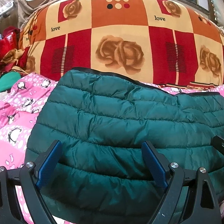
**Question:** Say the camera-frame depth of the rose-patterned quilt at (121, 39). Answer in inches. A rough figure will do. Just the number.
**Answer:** 16

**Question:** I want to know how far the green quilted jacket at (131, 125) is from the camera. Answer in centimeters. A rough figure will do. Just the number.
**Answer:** 14

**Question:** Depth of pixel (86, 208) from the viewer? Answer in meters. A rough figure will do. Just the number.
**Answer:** 0.08

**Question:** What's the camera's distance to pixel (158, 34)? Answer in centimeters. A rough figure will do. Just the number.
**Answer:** 39

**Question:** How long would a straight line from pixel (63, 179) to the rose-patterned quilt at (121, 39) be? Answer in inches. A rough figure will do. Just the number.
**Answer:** 20

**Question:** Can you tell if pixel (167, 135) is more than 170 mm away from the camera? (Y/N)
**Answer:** N

